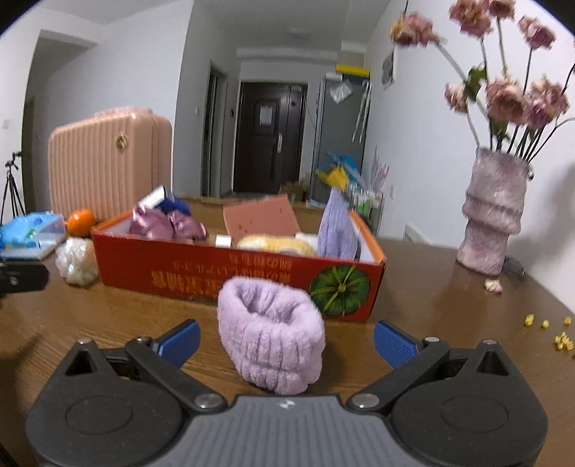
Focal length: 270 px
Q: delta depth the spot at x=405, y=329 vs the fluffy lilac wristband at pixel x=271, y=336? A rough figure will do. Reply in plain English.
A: Measured from the camera, the spot at x=405, y=329 sits behind the fluffy lilac wristband at pixel x=271, y=336 by 10 cm.
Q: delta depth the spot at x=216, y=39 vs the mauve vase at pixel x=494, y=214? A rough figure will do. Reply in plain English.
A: Measured from the camera, the spot at x=216, y=39 sits behind the mauve vase at pixel x=494, y=214 by 221 cm.
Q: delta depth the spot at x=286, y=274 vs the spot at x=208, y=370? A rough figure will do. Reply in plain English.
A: Measured from the camera, the spot at x=286, y=274 sits behind the spot at x=208, y=370 by 6 cm.
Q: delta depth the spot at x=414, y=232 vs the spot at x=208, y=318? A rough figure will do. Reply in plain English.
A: Measured from the camera, the spot at x=414, y=232 sits behind the spot at x=208, y=318 by 102 cm.
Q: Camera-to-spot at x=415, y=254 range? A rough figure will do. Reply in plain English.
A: The range from the camera to the spot at x=415, y=254 is 48 cm.
